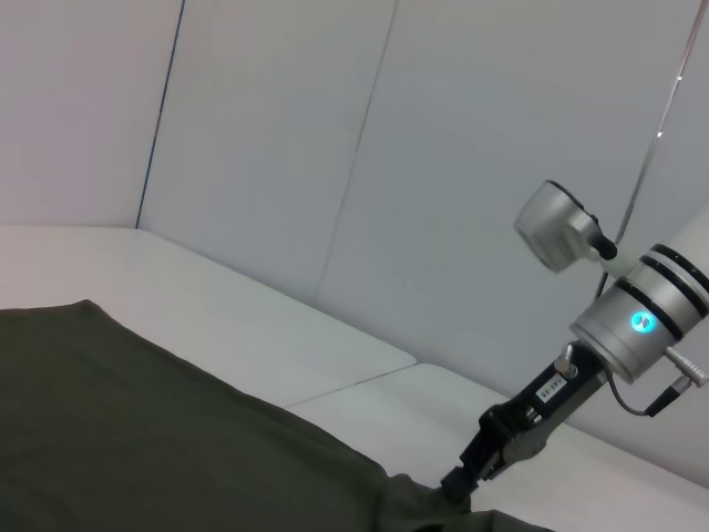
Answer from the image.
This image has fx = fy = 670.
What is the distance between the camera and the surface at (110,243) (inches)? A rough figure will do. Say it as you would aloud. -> Forty-one inches
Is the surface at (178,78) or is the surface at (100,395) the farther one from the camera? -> The surface at (178,78)
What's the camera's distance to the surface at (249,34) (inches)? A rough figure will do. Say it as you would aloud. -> Forty-one inches
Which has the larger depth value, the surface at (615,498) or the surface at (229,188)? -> The surface at (229,188)
